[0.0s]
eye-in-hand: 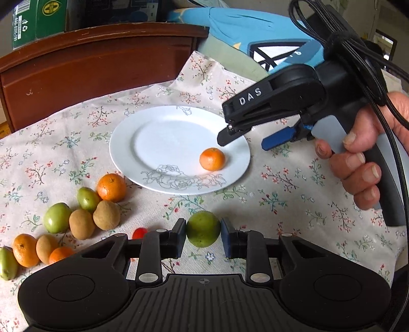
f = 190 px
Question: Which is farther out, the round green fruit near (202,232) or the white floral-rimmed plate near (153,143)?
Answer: The white floral-rimmed plate.

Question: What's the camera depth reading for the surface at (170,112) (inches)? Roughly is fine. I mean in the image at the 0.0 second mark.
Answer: 13 inches.

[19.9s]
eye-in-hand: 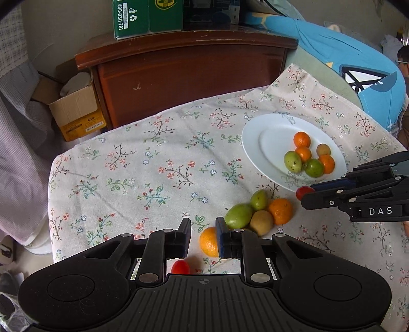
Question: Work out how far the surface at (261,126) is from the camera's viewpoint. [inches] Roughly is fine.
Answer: 13 inches.

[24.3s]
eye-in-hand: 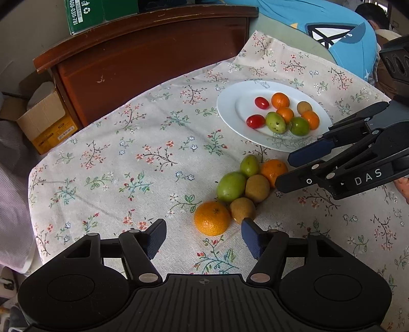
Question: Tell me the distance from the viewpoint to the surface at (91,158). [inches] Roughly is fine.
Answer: 10 inches.

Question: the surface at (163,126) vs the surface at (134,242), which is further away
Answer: The surface at (163,126).

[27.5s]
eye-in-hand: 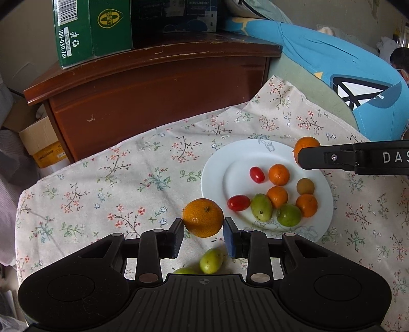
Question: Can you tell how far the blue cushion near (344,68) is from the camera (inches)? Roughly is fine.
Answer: 9 inches.

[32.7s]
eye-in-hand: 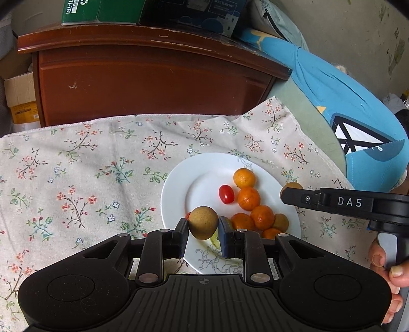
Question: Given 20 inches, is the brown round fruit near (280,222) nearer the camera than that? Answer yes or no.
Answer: Yes.

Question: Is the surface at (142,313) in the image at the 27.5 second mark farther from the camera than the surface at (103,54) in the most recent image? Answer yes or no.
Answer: No.

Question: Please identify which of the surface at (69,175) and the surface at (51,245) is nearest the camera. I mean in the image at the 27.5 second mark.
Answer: The surface at (51,245).

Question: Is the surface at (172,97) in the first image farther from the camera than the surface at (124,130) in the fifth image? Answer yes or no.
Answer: Yes.

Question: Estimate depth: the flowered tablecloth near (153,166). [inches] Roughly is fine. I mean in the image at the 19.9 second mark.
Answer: 11 inches.

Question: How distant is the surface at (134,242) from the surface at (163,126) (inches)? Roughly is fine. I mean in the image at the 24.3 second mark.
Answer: 9 inches.

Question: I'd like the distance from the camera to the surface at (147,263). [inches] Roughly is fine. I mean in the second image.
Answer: 3 inches.

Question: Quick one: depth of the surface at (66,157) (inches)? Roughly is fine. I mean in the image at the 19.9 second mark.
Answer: 11 inches.

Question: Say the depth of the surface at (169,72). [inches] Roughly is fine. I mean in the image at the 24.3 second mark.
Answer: 14 inches.

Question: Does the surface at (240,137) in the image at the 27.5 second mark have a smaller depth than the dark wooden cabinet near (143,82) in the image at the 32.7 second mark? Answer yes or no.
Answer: No.

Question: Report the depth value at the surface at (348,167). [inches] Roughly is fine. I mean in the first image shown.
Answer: 5 inches.

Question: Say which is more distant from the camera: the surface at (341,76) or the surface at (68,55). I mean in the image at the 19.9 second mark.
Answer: The surface at (68,55).

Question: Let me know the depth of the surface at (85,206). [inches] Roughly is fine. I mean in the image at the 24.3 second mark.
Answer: 8 inches.

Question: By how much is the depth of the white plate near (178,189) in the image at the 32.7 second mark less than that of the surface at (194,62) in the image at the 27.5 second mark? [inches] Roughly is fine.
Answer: 2 inches.

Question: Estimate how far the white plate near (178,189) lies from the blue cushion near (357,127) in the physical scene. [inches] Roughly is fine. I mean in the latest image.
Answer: 12 inches.

